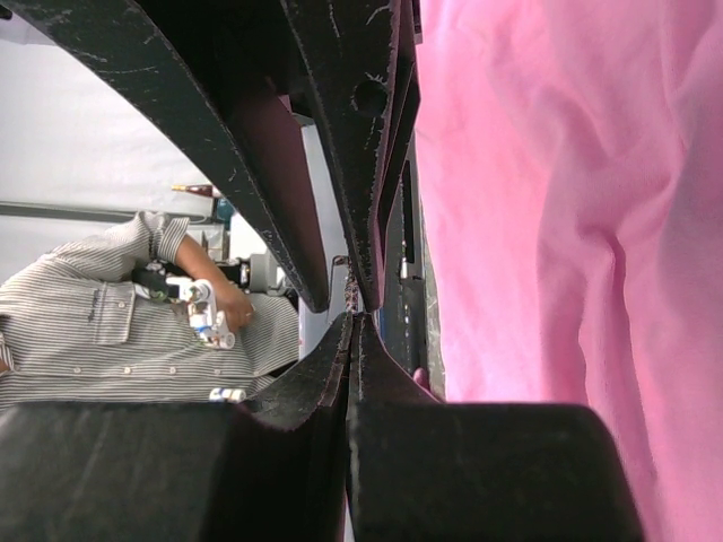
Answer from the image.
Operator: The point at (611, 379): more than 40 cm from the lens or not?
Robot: No.
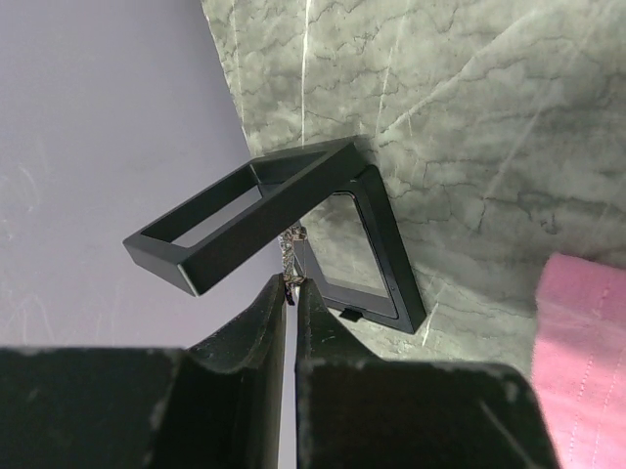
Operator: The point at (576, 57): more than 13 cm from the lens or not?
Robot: No.
